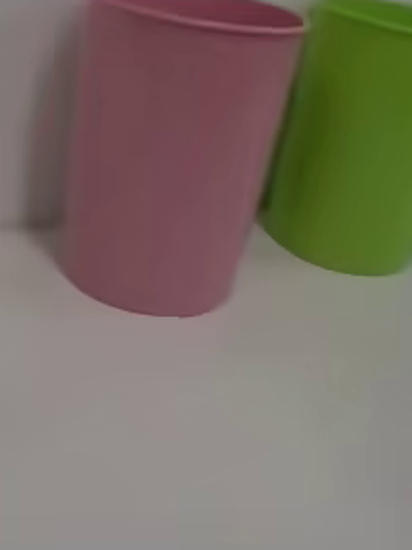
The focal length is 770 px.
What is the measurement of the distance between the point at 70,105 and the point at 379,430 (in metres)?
0.356

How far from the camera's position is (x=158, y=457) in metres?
0.443

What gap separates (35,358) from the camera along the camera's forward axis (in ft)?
1.681

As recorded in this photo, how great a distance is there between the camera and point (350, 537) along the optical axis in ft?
1.341

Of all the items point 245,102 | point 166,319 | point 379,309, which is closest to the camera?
point 245,102

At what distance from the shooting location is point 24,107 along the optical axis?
0.614m

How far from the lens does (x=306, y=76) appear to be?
0.687 m

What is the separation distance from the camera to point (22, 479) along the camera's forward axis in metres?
0.409

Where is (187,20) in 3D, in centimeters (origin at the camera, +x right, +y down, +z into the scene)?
(-1.2, -15.8, 47.1)

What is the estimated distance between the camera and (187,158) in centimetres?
52.2

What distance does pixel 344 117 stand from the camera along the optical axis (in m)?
0.659

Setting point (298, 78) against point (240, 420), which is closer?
point (240, 420)

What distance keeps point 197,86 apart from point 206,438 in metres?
0.223

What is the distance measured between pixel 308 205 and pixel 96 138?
9.52 inches

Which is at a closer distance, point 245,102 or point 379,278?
point 245,102

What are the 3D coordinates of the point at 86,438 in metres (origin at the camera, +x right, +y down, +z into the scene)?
(-0.071, 0.096, 0.449)

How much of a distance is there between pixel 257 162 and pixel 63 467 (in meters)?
0.262

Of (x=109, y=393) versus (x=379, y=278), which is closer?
(x=109, y=393)

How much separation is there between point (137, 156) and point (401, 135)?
0.819 feet

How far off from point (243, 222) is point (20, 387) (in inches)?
8.40

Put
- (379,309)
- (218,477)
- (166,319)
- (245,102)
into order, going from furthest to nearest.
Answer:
(379,309), (166,319), (245,102), (218,477)

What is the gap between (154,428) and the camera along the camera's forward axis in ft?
1.533

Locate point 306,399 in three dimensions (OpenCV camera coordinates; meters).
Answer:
(0.067, 0.084, 0.524)
